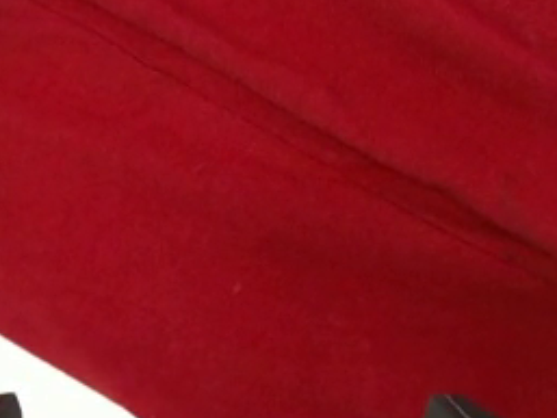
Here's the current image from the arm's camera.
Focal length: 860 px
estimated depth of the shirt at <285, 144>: 0.229 meters
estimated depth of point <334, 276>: 0.225 meters
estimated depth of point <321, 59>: 0.225 meters
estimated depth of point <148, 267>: 0.243 meters
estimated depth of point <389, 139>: 0.217 meters
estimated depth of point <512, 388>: 0.211 meters
